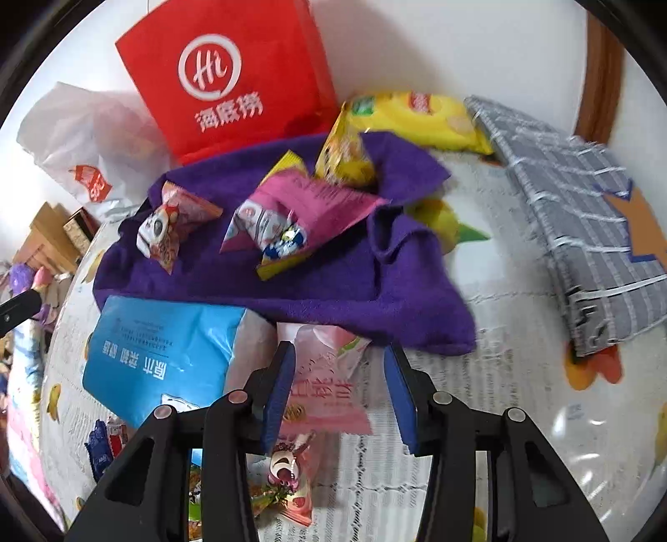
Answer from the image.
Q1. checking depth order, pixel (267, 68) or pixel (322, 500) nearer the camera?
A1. Pixel (322, 500)

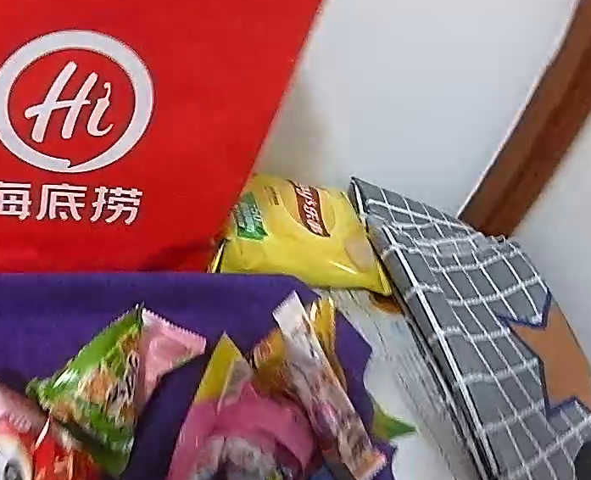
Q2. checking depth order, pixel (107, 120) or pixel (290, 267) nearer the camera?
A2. Pixel (107, 120)

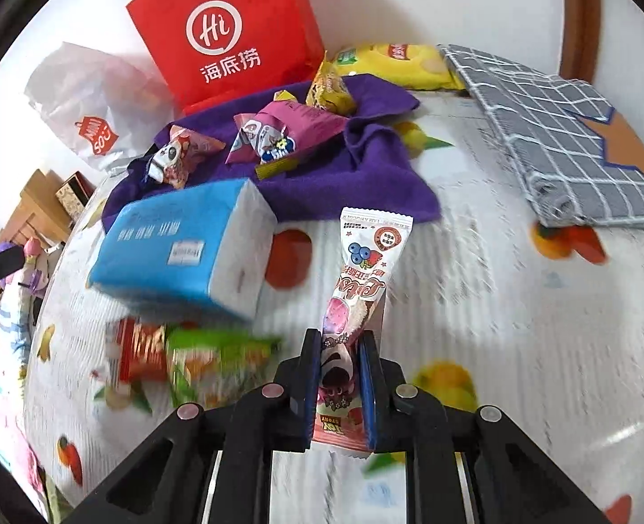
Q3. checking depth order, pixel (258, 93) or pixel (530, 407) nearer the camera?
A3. Pixel (530, 407)

